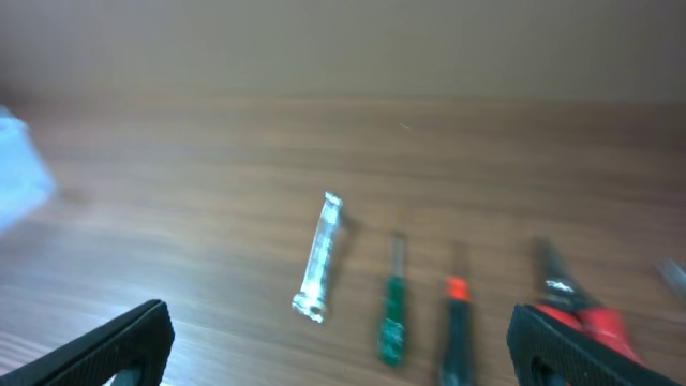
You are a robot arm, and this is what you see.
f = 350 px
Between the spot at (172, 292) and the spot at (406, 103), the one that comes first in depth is the spot at (172, 292).
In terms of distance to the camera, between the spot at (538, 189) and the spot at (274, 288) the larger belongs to the spot at (538, 189).
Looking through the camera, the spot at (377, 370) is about 244 mm away.
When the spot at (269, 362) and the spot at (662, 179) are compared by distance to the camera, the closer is the spot at (269, 362).
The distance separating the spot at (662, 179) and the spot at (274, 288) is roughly 423 mm.
